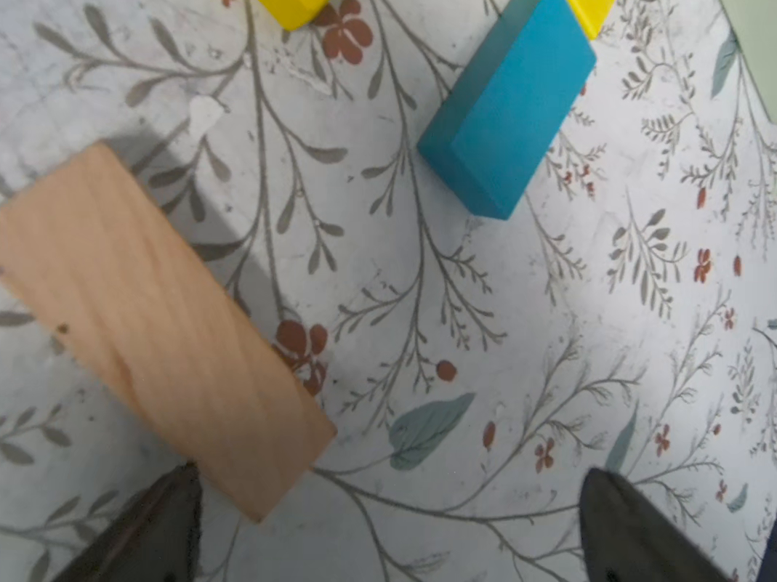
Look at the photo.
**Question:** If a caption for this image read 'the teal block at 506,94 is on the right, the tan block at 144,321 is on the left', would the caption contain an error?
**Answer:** No.

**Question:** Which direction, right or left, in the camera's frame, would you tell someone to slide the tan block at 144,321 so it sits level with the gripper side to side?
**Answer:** Right.

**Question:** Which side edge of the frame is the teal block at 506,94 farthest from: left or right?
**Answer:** Left.

